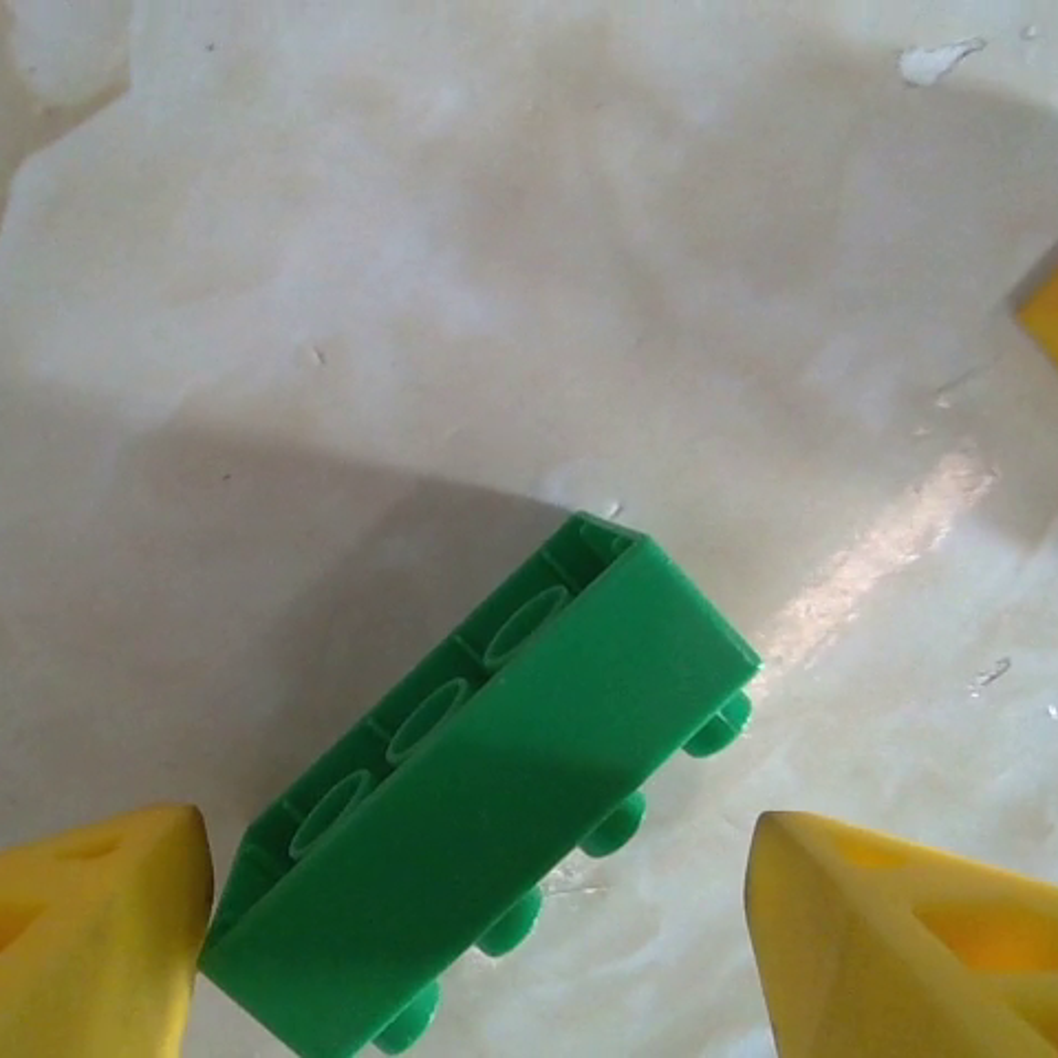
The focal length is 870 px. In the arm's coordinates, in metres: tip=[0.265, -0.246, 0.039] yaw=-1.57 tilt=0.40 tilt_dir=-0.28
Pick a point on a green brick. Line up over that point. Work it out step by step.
Green brick: at (477, 805)
Spot straight below the gripper: (479, 852)
Error right in the picture ≈ -0.001 m
Error up in the picture ≈ 0.008 m
Picture right, in the arm's axes = (cos(yaw), sin(yaw)) = (cos(-1.57), sin(-1.57)) = (0.001, -1.000)
Picture up, in the arm's axes = (-sin(yaw), cos(yaw)) = (1.000, 0.001)
Move = error right × picture right + error up × picture up = -0.001 × (0.001, -1.000) + 0.008 × (1.000, 0.001) = (0.008, 0.001) m
Target = tip + move = (0.265, -0.246) + (0.008, 0.001) = (0.273, -0.245) m
Distance to move = √(0.008² + 0.001²) = 0.008 m
Lined up already (within 0.02 m)? 0.008 < 0.02, so yes
